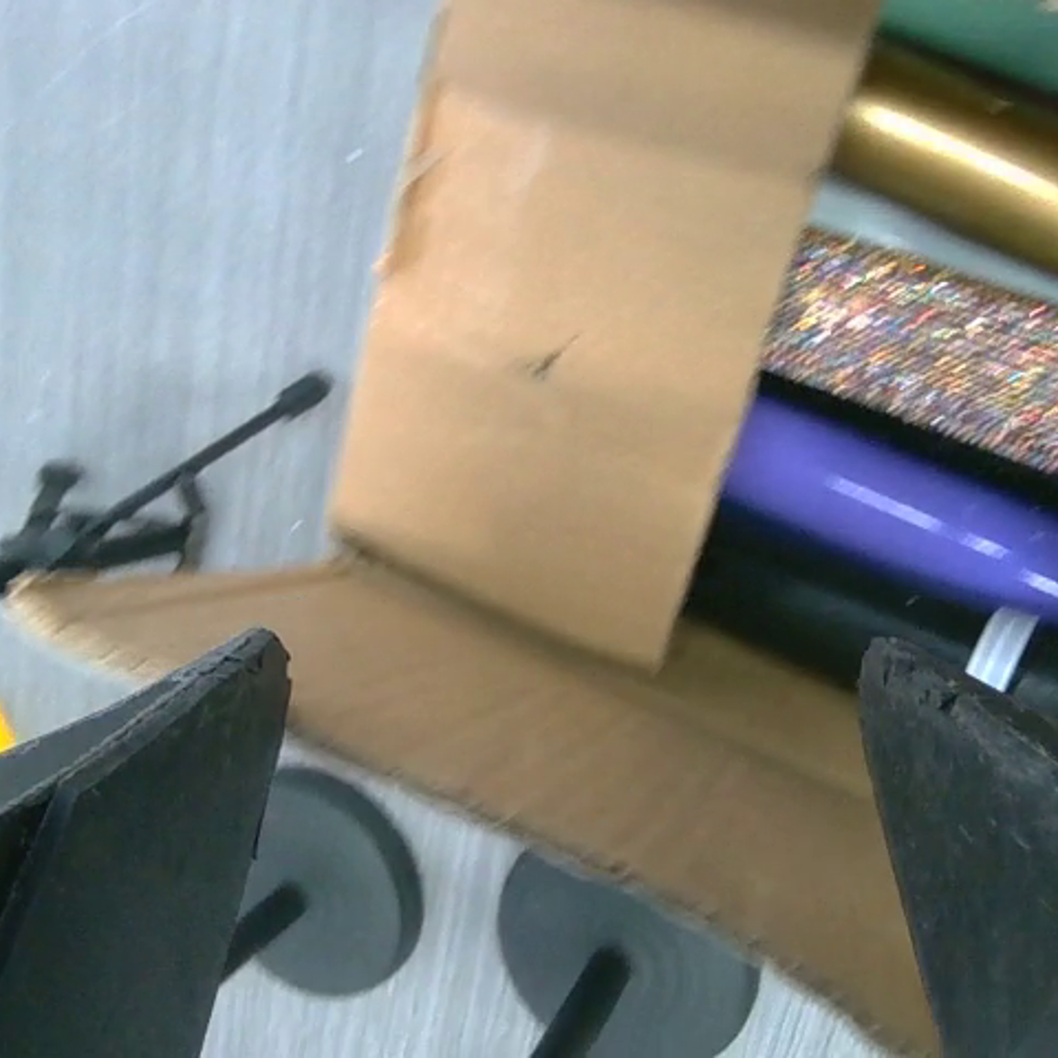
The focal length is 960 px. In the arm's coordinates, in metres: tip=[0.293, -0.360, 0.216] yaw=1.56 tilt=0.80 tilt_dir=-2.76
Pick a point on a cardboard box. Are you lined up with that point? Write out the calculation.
Cardboard box: pixel (620, 144)
Spot straight below the gripper: (697, 570)
Gap right in the picture: about -0.017 m
Gap up in the picture: about 0.092 m
Picture right, in the arm's axes = (cos(yaw), sin(yaw)) = (cos(1.56), sin(1.56)) = (0.011, 1.000)
Picture up, in the arm's axes = (-sin(yaw), cos(yaw)) = (-1.000, 0.011)
Move = gap right * picture right + gap up * picture up = -0.017 * (0.011, 1.000) + 0.092 * (-1.000, 0.011) = (-0.092, -0.016) m
Target = tip + move = (0.293, -0.360) + (-0.092, -0.016) = (0.201, -0.376) m
Length of the move = sqrt((-0.092)^2 + (-0.016)^2) = 0.093 m
Lined up (within 0.02 m)? 0.093 >= 0.02, so no
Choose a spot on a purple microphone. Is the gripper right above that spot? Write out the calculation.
Purple microphone: pixel (937, 530)
Spot straight below the gripper: (697, 570)
Gap right in the picture: about 0.049 m
Gap up in the picture: about 0.004 m
Picture right, in the arm's axes = (cos(yaw), sin(yaw)) = (cos(1.56), sin(1.56)) = (0.011, 1.000)
Picture up, in the arm's axes = (-sin(yaw), cos(yaw)) = (-1.000, 0.011)
Move = gap right * picture right + gap up * picture up = 0.049 * (0.011, 1.000) + 0.004 * (-1.000, 0.011) = (-0.003, 0.049) m
Target = tip + move = (0.293, -0.360) + (-0.003, 0.049) = (0.290, -0.311) m
Length of the move = sqrt((-0.003)^2 + 0.049^2) = 0.049 m
Lined up (within 0.02 m)? 0.049 >= 0.02, so no
